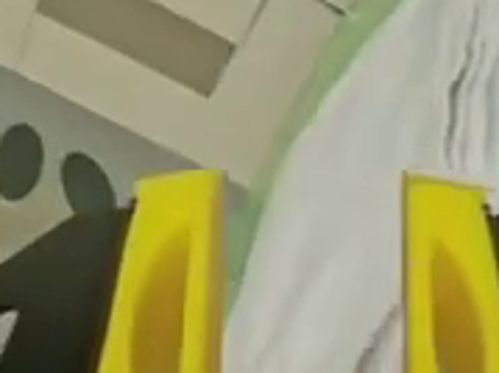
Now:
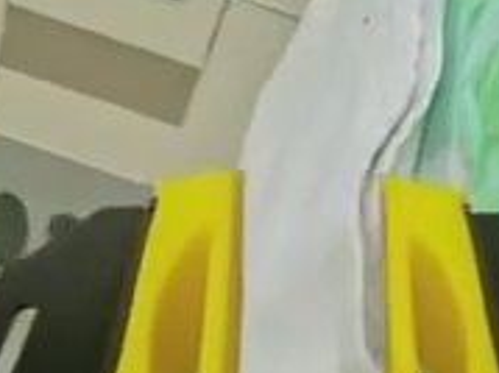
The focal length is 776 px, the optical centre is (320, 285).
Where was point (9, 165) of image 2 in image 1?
[33, 103]
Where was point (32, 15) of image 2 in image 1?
out of view
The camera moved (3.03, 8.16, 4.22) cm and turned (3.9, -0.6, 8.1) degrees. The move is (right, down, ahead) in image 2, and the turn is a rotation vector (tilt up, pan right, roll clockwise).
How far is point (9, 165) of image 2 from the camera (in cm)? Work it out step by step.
Match in image 1: (33, 103)
Lens distortion: too large to triangulate
Depth by eye ≈ 253.6 cm
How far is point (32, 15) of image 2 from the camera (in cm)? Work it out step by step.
Match in image 1: out of view, so can't triangulate
Depth by eye ≈ 150.4 cm
